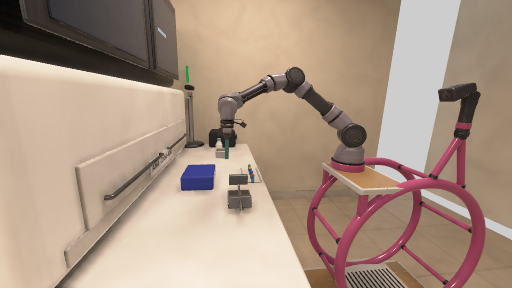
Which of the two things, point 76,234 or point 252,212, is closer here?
point 76,234

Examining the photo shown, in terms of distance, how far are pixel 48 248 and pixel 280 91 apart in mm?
2363

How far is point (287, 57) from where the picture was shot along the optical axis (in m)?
2.442

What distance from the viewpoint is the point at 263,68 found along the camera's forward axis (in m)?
2.431

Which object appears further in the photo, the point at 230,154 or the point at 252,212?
the point at 230,154

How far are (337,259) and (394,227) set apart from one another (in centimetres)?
182.9

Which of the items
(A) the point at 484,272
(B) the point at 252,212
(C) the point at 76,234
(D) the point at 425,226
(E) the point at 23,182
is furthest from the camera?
(D) the point at 425,226

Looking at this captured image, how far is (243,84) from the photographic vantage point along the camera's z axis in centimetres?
243.9

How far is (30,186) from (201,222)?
56.2 centimetres

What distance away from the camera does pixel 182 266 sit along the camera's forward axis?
651 mm

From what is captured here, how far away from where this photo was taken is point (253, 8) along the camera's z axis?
2276 mm

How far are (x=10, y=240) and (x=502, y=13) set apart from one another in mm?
4297

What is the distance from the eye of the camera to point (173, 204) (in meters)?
1.029

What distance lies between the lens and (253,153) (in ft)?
8.676

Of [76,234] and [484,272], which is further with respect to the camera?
[484,272]

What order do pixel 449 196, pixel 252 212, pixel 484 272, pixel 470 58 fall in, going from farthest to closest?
pixel 449 196 → pixel 470 58 → pixel 484 272 → pixel 252 212

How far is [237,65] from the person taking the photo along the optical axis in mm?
2383

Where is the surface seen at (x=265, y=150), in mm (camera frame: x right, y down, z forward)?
(126, 86, 2659)

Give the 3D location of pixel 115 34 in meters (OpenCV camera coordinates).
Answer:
(-0.561, -0.437, 0.800)

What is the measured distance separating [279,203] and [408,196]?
2006mm

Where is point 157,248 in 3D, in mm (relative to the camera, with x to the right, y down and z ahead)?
(-357, 379, 726)

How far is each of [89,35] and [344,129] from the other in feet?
3.646

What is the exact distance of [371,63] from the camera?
260.3 cm
